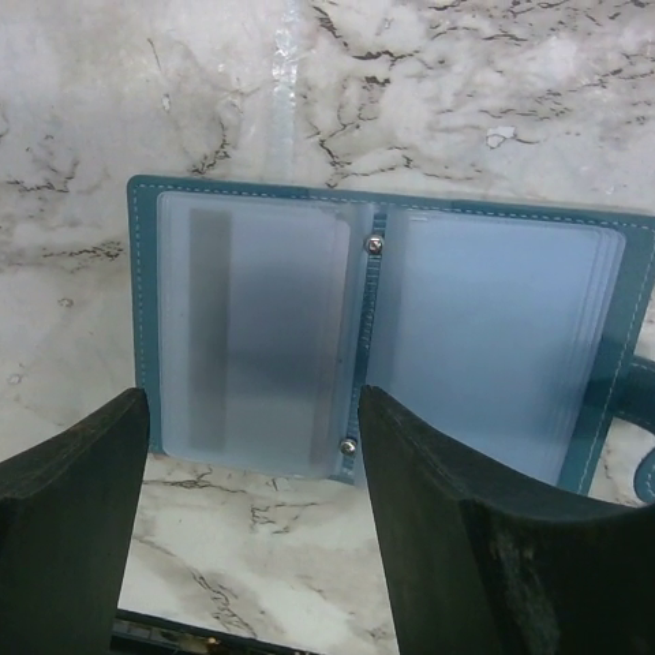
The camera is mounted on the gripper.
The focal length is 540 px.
How far forward must the end effector still travel before its fingertips come level with the card holder located at (284,299)?
(a) 3.6 cm
(b) 6.9 cm

a

The gripper needs to line up with the card holder located at (284,299); what side-to-side move does that take?

Right 1.0 cm

